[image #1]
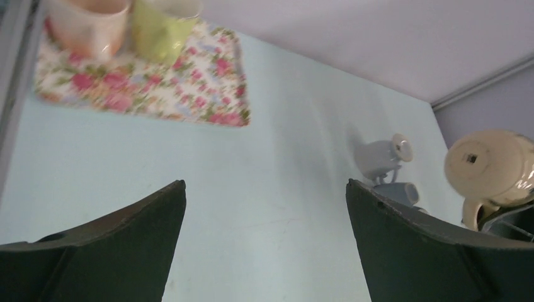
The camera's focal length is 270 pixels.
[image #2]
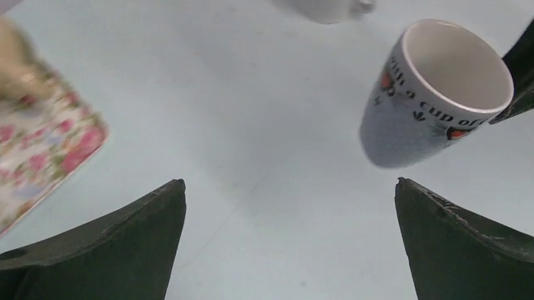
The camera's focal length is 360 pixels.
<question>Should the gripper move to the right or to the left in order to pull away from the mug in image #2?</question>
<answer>left</answer>
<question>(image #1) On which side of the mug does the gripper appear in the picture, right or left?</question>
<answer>right</answer>
